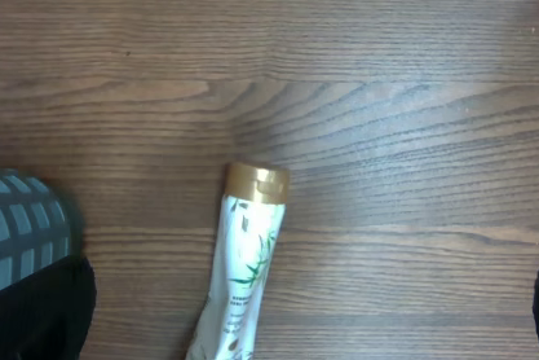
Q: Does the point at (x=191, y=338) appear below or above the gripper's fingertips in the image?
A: Below
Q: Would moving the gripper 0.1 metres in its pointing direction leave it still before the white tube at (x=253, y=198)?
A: Yep
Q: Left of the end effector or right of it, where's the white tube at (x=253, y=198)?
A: left
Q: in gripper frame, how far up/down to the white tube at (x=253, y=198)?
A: Down 0.103 metres
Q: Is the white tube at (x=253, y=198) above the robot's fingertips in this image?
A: Yep
